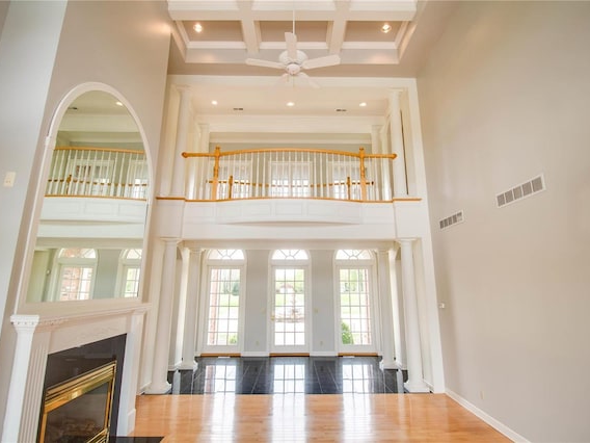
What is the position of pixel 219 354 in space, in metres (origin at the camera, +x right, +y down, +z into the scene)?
(-1.76, 3.10, 6.88)

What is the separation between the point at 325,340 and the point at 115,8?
695 centimetres

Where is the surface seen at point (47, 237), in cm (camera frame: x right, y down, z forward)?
(-187, 12, 221)

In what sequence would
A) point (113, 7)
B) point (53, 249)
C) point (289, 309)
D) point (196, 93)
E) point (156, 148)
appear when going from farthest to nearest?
point (289, 309) > point (196, 93) > point (156, 148) > point (113, 7) > point (53, 249)

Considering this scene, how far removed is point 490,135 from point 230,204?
3.51 meters

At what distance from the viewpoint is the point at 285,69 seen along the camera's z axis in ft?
13.0

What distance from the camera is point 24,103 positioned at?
7.14ft

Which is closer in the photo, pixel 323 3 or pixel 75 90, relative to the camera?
pixel 75 90

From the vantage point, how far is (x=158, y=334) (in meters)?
4.36

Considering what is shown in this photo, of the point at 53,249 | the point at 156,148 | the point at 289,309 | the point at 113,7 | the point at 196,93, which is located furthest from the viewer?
the point at 289,309

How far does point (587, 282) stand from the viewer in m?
2.19

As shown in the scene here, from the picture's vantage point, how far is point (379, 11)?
4.46 metres

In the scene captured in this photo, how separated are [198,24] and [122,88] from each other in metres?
2.52

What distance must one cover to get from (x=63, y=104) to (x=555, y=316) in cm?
438

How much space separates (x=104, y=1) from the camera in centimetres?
286

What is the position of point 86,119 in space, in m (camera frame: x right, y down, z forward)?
(-1.87, -0.92, 2.64)

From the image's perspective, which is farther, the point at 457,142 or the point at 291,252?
the point at 291,252

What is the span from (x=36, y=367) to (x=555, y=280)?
4003 mm

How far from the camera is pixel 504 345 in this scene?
3.09 m

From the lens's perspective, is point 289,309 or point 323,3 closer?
point 323,3

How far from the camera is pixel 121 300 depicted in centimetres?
302

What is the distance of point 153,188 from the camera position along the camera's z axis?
12.4 ft

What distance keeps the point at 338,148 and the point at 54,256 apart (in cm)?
687
